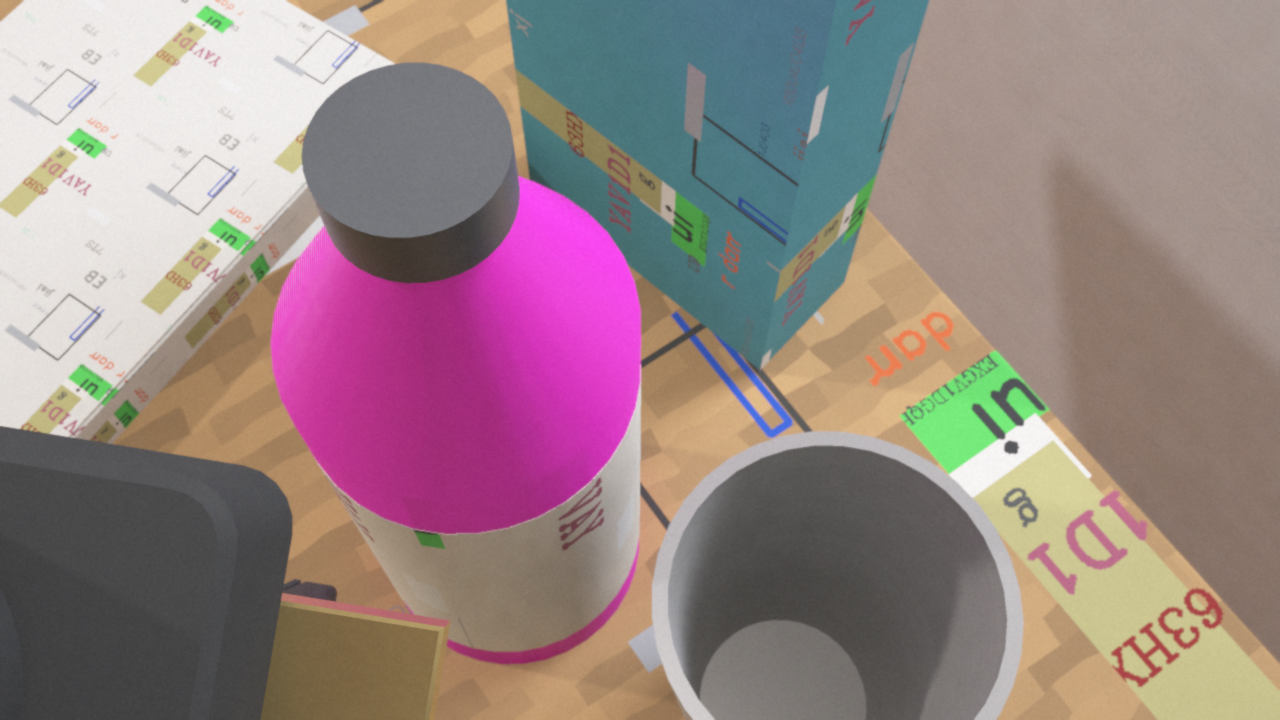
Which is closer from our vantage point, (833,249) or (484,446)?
(484,446)

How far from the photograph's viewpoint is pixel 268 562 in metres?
0.145

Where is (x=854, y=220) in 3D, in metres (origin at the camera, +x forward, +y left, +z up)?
(0.346, -0.057, 0.037)

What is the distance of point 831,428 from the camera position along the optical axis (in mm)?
366

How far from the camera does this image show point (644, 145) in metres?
0.325

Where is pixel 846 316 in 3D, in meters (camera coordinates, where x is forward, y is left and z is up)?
(0.382, -0.061, 0.013)

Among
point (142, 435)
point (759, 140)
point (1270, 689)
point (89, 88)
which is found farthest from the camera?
point (89, 88)

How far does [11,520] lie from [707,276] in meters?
0.240

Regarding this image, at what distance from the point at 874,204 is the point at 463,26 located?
2.455ft

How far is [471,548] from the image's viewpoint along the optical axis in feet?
0.806

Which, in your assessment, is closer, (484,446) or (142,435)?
(484,446)

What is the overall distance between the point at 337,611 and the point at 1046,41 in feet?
2.494

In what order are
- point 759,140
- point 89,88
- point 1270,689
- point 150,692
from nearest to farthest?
point 150,692 < point 759,140 < point 1270,689 < point 89,88

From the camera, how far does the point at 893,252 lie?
391 mm

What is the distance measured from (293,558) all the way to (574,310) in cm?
16.9

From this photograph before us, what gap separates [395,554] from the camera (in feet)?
0.865

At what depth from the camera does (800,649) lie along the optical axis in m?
0.336

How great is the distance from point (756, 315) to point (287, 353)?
0.509 feet

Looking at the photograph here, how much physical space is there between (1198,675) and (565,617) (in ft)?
0.547

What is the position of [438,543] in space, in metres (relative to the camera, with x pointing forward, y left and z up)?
(0.244, 0.038, -0.035)

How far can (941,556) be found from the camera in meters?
0.266

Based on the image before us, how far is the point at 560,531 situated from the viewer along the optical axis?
0.830 feet
